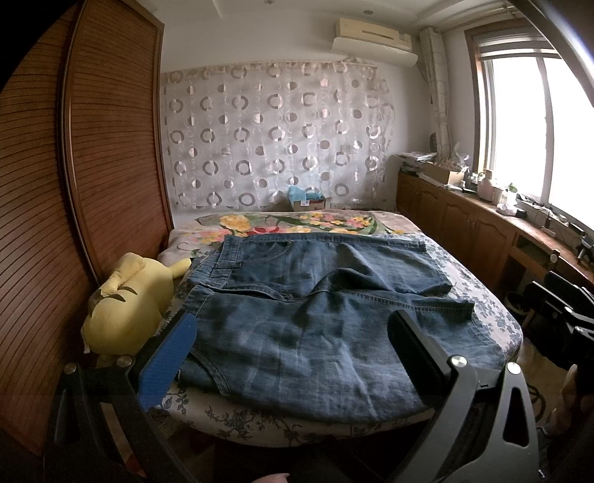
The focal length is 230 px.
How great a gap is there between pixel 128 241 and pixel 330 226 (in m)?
1.146

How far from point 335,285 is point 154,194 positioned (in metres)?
1.156

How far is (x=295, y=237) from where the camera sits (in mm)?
624

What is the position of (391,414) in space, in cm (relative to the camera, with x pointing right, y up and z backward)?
(11.5, -19.0, -19.4)

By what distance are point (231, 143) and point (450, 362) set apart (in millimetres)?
2302

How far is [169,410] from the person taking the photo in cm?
21.1

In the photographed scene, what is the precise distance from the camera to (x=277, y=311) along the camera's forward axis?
35.6 centimetres

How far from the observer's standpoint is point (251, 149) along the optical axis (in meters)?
2.053

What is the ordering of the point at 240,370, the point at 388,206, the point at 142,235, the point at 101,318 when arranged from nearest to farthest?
the point at 240,370
the point at 101,318
the point at 142,235
the point at 388,206

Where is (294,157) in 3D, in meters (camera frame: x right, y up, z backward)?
(0.037, 0.903, -2.136)

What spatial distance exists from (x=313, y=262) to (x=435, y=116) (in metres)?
2.364

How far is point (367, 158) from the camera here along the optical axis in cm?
213.5

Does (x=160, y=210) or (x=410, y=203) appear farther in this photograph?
(x=410, y=203)

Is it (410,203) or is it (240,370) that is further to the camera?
(410,203)

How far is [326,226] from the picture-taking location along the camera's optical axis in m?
1.421

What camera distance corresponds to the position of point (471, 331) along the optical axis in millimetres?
299

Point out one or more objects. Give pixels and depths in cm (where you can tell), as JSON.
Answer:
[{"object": "bed", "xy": [490, 312]}, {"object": "wooden counter", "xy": [483, 223], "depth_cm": 117.1}, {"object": "wooden slatted wardrobe", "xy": [93, 178]}, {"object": "yellow plush toy", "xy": [126, 305], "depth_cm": 47.4}]

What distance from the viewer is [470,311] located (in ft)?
1.057
